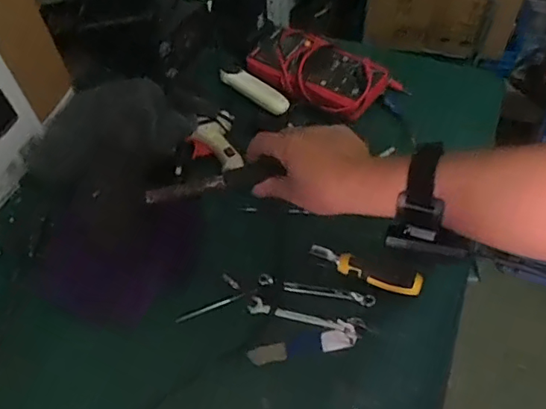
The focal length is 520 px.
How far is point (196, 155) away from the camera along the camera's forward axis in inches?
25.48

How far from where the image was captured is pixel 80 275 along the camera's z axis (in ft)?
1.900

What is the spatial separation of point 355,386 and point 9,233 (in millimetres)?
404

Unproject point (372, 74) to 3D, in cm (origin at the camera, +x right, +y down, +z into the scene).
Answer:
(13.1, -17.1, 68.1)

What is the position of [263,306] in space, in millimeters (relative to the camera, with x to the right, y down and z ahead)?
(-10, 107, 541)

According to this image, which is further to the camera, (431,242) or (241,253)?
(241,253)

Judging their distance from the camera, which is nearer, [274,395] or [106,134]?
[274,395]

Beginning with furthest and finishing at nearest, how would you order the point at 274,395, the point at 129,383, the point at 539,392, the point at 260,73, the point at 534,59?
the point at 534,59 > the point at 539,392 > the point at 260,73 > the point at 129,383 > the point at 274,395

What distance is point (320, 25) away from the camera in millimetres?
1861

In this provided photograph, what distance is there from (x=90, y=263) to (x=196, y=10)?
369mm

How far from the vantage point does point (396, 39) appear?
152.2cm

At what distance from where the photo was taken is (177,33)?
0.694 metres

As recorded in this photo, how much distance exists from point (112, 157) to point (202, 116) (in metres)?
0.127

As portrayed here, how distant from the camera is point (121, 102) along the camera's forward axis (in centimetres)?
65.3

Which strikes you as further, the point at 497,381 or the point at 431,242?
the point at 497,381

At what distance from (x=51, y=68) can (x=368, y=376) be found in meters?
0.502

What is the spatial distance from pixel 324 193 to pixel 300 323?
158mm

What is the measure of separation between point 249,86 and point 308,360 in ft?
1.219

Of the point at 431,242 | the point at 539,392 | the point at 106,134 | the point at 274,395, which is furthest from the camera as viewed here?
the point at 539,392

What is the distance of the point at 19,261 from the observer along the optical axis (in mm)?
564

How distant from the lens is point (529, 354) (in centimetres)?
128.7

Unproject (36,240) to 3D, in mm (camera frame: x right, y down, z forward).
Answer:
(-263, 40, 574)

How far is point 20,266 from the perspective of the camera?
0.563 metres
